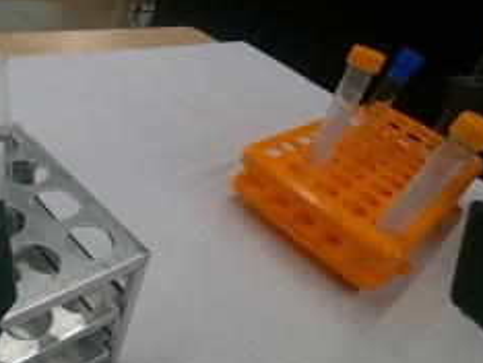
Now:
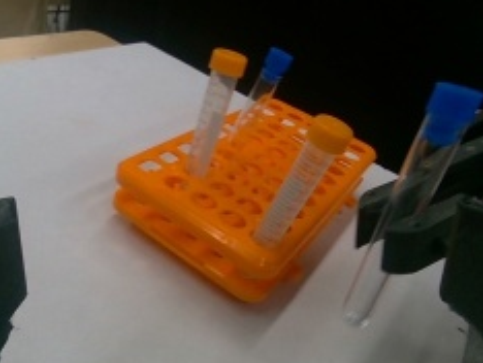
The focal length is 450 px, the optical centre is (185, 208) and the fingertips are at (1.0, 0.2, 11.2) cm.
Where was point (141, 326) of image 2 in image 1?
[262, 298]
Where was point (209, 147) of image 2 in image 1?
[332, 139]
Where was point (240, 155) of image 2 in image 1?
[354, 152]
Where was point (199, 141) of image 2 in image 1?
[325, 132]
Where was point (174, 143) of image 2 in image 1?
[295, 133]
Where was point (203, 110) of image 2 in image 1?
[333, 102]
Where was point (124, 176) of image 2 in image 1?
[250, 159]
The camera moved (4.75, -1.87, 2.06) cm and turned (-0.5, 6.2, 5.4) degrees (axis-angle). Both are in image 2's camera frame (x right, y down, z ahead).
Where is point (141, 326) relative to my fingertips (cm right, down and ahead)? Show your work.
Same point in image 1: (262, 298)
Lens distortion: small
With the camera's turn undone = (262, 298) rotated by (0.5, -6.2, -5.4) degrees = (220, 287)
Parallax in x = 220 − 141 = 79 px
Pixels from centre = 220 − 185 = 35 px
Depth = (focal length × move right − pixels from centre × move ahead) / parallax = (450 × 4.75 − 35 × 2.06) / 79 = (2137.5 − 72.1) / 79 = 2065.4 / 79 = 26.1 cm
Right of the camera = (x − centre x) × depth / focal length = (141 − 185) × 26.1 / 450 = -2.6 cm
Down from the camera = (y − centre y) × depth / focal length = (326 − 208) × 26.1 / 450 = 6.8 cm
Offset = (right, down, depth) − fingertips = (-2.6, 6.8, 26.1) − (1.0, 0.2, 11.2) = (-3.6, 6.6, 14.9) cm
Between the fingers? no
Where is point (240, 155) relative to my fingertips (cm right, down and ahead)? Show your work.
Same point in image 1: (354, 152)
Lens distortion: small
With the camera's turn undone = (354, 152) rotated by (0.5, -6.2, -5.4) degrees = (295, 137)
Parallax in x = 295 − 240 = 55 px
Pixels from centre = 295 − 185 = 110 px
Depth = (focal length × move right − pixels from centre × move ahead) / parallax = (450 × 4.75 − 110 × 2.06) / 55 = (2137.5 − 226.6) / 55 = 1910.9 / 55 = 34.7 cm
Right of the camera = (x − centre x) × depth / focal length = (240 − 185) × 34.7 / 450 = 4.2 cm
Down from the camera = (y − centre y) × depth / focal length = (155 − 208) × 34.7 / 450 = -4.1 cm
Offset = (right, down, depth) − fingertips = (4.2, -4.1, 34.7) − (1.0, 0.2, 11.2) = (3.2, -4.3, 23.5) cm
Between the fingers? no
